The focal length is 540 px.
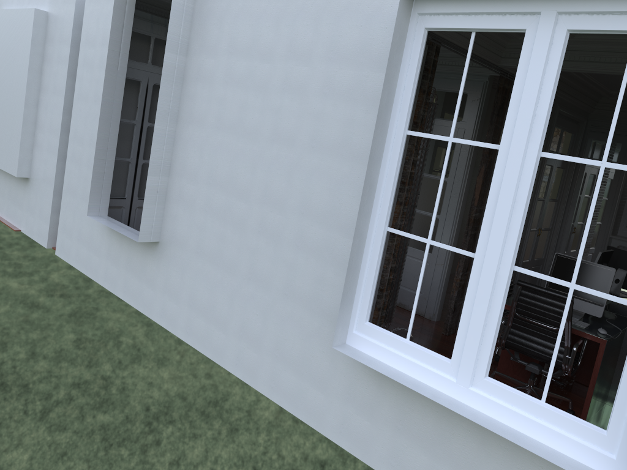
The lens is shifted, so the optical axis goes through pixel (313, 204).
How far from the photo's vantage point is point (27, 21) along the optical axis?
20.9 feet

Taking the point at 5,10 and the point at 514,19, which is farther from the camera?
the point at 5,10

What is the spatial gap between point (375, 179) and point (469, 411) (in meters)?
1.28

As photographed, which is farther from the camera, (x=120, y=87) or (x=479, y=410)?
(x=120, y=87)

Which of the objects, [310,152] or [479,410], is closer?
[479,410]

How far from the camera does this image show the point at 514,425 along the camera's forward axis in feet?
8.27

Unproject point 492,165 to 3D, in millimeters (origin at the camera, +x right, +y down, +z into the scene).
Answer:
(1852, -405, 5606)

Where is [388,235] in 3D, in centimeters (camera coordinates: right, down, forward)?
(64, 26, 464)

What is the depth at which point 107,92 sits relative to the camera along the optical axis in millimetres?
5065

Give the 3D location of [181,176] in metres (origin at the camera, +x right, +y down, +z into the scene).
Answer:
(-1.10, -0.24, 4.53)

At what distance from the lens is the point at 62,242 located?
6.00m

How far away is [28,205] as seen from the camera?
6.63m

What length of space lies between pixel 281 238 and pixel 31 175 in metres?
4.33

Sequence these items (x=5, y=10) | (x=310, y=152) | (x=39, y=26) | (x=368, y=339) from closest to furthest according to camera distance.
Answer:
(x=368, y=339) → (x=310, y=152) → (x=39, y=26) → (x=5, y=10)

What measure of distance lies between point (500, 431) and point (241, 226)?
226cm

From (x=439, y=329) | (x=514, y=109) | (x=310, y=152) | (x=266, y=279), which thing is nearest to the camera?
(x=514, y=109)

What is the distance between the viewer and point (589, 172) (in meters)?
8.33

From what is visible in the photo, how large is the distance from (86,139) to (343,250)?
3.58 meters

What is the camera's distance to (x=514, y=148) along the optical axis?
8.35 feet

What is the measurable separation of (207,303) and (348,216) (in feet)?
5.11

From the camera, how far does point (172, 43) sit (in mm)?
4396

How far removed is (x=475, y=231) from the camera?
5.66m

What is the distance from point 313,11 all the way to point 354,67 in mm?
551
